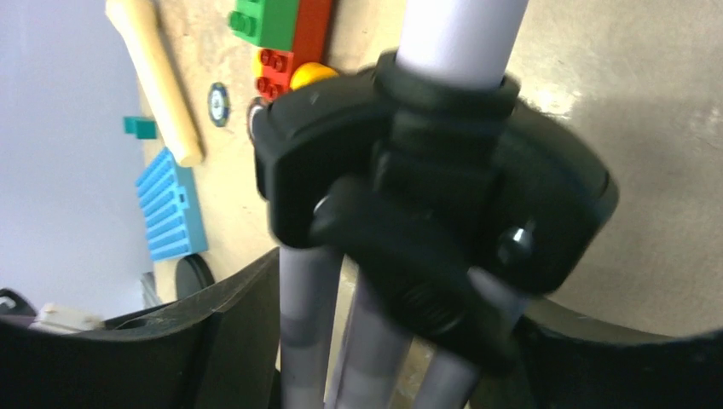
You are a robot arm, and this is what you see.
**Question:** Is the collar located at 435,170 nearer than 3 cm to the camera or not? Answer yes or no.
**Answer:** no

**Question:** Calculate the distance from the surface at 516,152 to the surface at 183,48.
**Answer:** about 42.8 cm

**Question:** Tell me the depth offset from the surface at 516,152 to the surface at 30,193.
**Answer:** about 47.8 cm

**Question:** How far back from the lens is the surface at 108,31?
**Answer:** about 54.4 cm

